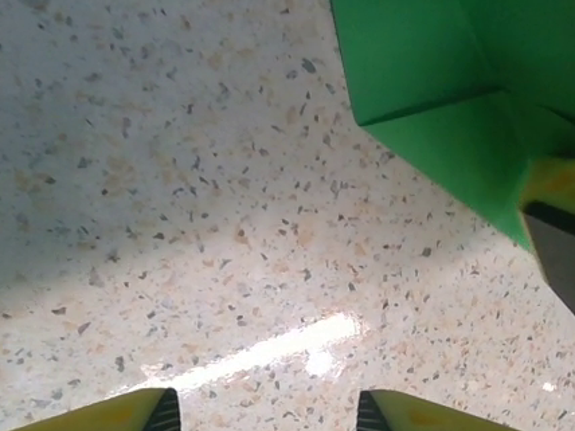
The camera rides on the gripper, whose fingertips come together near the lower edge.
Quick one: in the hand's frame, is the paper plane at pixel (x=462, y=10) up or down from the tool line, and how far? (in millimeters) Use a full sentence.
In the tool frame, the vertical correction needed to align with the paper plane at pixel (x=462, y=10) is 58 mm up.
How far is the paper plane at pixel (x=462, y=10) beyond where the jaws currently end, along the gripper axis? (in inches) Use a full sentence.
The fingertips would come level with the paper plane at pixel (x=462, y=10) after a forward move of 4.4 in.
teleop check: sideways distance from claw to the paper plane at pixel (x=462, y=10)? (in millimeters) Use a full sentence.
The left-right offset of the paper plane at pixel (x=462, y=10) with respect to the end effector is 61 mm to the right.
